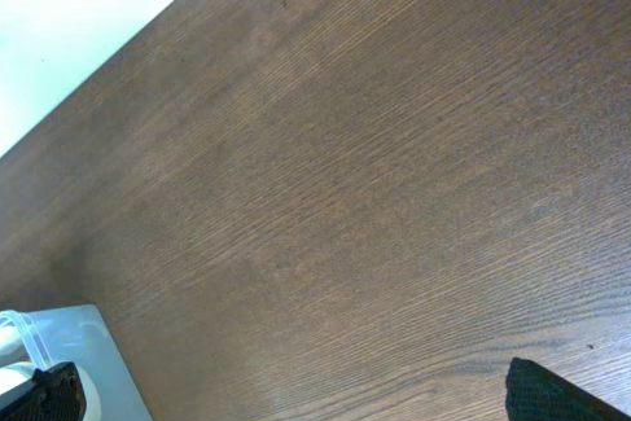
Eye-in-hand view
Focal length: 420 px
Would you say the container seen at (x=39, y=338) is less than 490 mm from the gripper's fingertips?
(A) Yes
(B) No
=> A
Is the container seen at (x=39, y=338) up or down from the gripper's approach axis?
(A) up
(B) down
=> B
